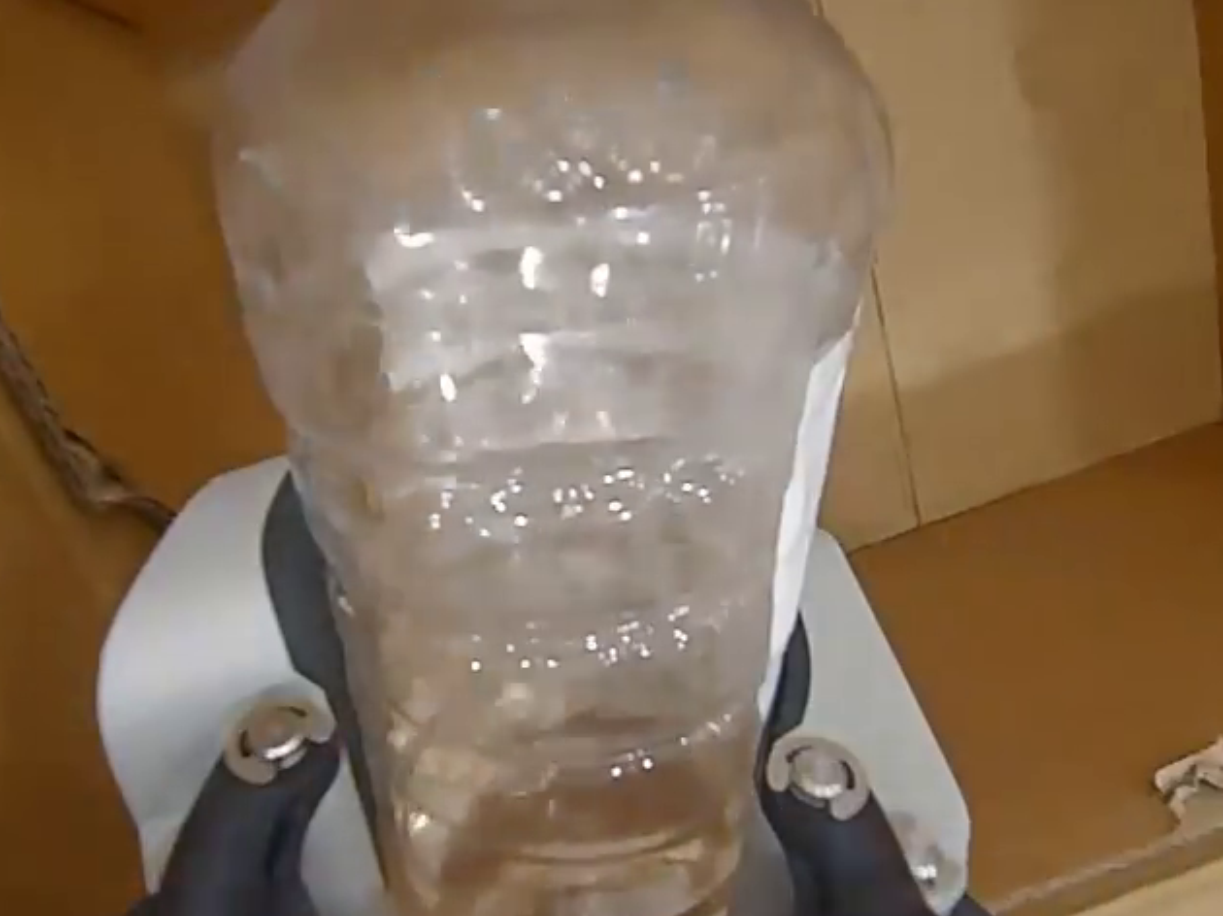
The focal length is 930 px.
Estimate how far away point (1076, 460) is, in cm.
31.8
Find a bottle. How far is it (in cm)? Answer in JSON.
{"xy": [558, 177], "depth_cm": 7.3}
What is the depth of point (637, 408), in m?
0.082
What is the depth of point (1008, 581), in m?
0.275
